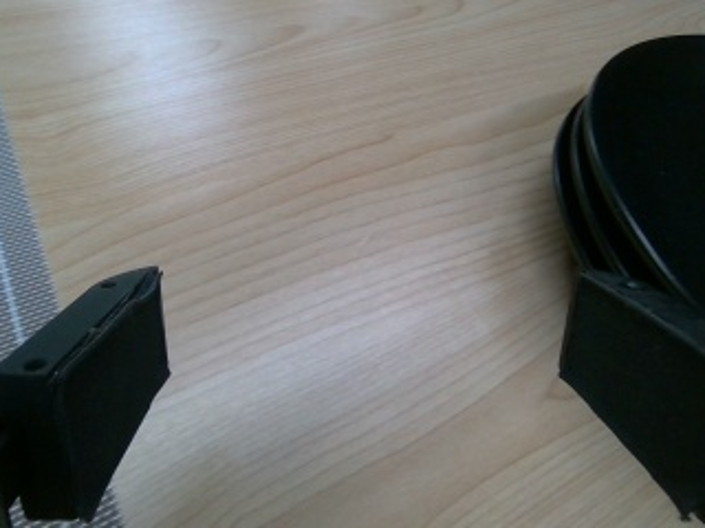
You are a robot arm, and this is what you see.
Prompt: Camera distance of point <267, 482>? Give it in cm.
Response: I'd say 13.4 cm.

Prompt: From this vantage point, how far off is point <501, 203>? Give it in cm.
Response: Looks like 21.5 cm.

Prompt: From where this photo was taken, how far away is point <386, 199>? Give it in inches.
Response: Approximately 8.0 in.

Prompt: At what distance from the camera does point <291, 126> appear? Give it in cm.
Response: Looks like 21.8 cm.

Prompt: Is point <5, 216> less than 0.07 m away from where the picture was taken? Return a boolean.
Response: false

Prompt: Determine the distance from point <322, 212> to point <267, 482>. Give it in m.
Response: They're about 0.103 m apart.

